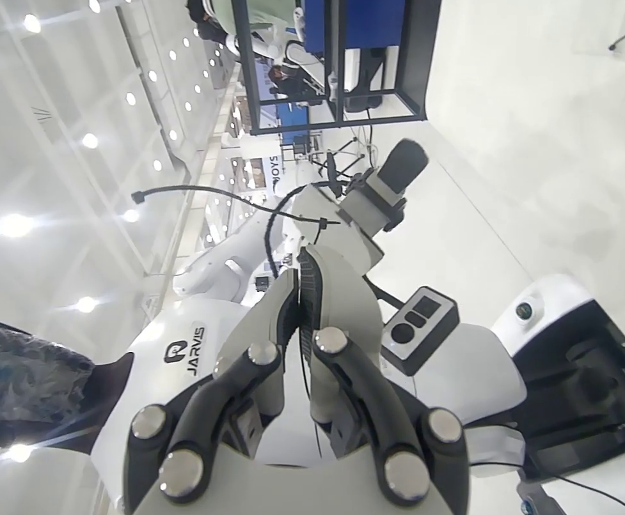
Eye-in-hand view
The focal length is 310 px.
**Question:** how far point 18,246 from point 215,273
Answer in mm. Reply in plain English.
**Answer:** Best guess: 3795 mm.

**Question:** camera to point 563,403 distance pls
Answer in mm. Reply in plain English.
**Answer:** About 770 mm from the camera.

**Question:** Checking: how far is point 577,273 from my camera right now, in mm? Reply in plain English.
**Answer:** Roughly 343 mm.

**Question:** Judging from the image, how far is point 461,358 from point 563,403, in mm? Reply in plain English.
**Answer:** I'd say 522 mm.

